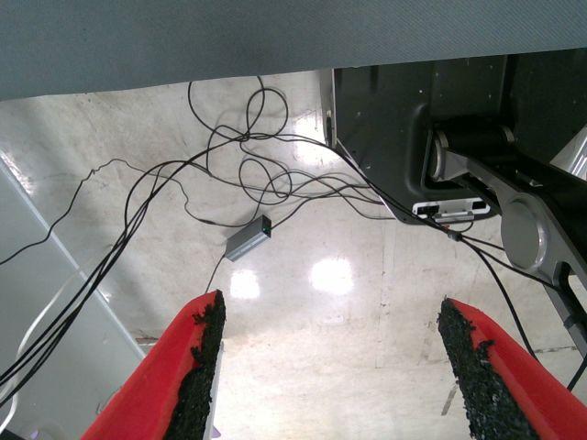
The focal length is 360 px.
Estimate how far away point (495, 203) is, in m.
0.65
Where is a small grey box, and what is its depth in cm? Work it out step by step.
Location: (248, 241)
Endpoints: (224, 255), (270, 222)
Apparent size = sqrt((270 - 224)^2 + (255 - 222)^2) = 57 px
Actual size ≈ 22.0 cm
Depth = focal length * actual size / apparent size = 360 * 22.0 / 57 = 138.9 cm
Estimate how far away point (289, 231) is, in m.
1.45
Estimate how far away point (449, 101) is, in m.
0.81
